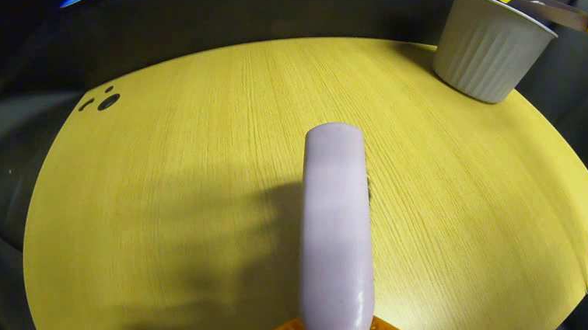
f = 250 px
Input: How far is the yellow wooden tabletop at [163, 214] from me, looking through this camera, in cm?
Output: 20.7
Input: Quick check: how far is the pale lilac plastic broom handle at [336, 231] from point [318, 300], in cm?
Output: 3.6
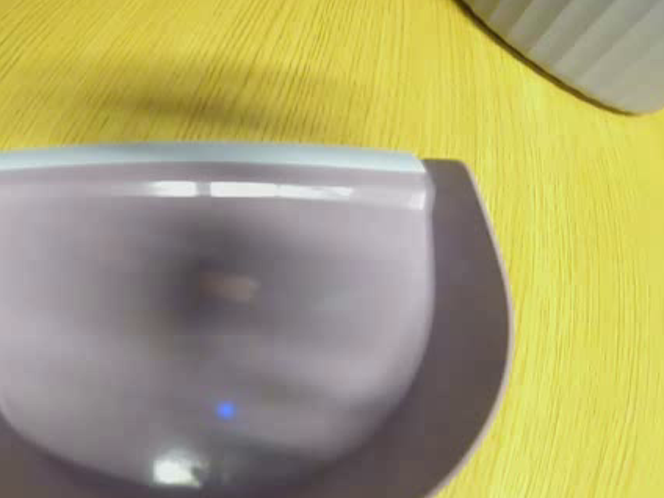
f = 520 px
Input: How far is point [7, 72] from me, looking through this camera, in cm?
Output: 19.9
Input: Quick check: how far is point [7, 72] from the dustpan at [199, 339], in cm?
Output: 18.4
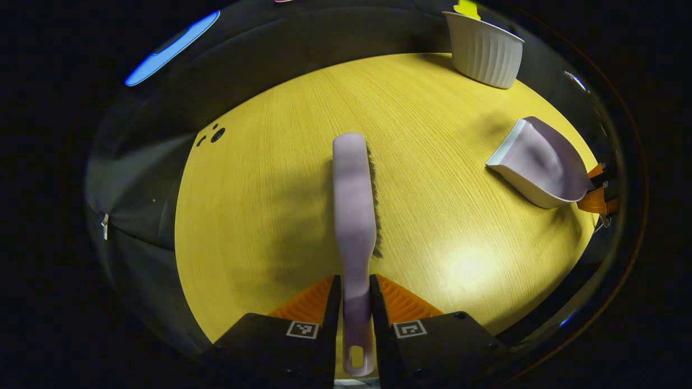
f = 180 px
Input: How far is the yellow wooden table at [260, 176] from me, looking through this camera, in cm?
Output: 24.2
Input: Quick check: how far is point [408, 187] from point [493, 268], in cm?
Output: 15.9
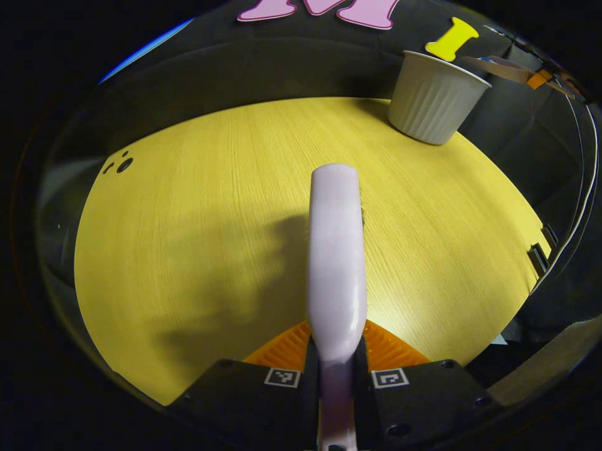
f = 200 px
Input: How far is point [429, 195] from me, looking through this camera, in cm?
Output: 23.7
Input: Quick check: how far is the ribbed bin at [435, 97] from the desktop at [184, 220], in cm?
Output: 43.4
